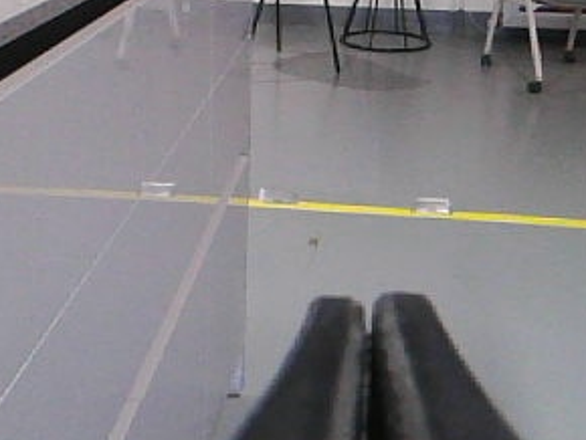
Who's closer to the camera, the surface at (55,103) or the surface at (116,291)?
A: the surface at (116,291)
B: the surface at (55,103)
B
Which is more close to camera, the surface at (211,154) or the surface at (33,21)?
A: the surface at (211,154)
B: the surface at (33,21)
B
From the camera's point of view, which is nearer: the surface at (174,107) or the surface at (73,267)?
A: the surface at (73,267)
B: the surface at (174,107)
A
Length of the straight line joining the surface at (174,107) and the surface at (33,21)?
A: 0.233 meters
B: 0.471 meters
B
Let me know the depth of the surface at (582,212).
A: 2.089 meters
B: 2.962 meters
B
